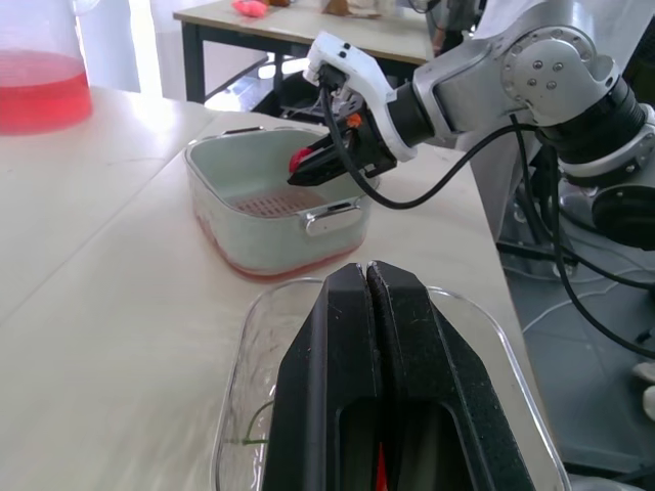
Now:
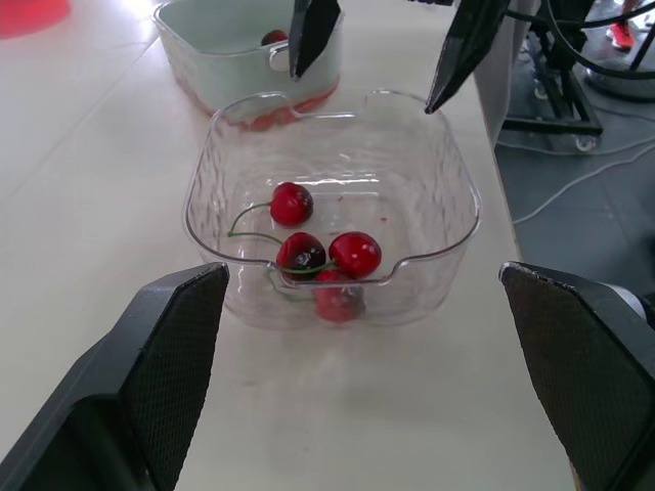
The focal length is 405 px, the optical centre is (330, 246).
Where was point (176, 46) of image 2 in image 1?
[205, 194]
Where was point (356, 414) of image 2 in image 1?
out of view
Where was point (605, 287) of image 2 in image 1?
on the gripper
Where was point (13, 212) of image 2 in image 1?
out of view
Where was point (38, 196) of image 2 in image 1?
[15, 349]
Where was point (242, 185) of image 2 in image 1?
[259, 362]
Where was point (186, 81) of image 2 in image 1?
[208, 224]
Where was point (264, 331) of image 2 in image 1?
out of view
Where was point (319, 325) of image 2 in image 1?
out of view
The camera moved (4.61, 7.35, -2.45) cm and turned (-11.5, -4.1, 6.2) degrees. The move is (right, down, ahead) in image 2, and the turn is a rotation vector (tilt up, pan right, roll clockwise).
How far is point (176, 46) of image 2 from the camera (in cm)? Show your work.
In image 1: (205, 194)
Lens distortion: small
With the camera's turn undone = (205, 194) rotated by (11.5, 4.1, -6.2) degrees = (222, 123)
Parallax in y = 123 - 46 = 77 px
Pixels from centre = 123 - 246 = -123 px
Depth = (focal length * move down - pixels from centre * move ahead) / parallax = (405 * 7.35 - (-123) * (-2.45)) / 77 = (2976.75 - 301.35) / 77 = 2675.4 / 77 = 34.7 cm
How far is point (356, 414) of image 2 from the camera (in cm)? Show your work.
In image 1: out of view, so can't triangulate
Estimated depth ~ 20.1 cm
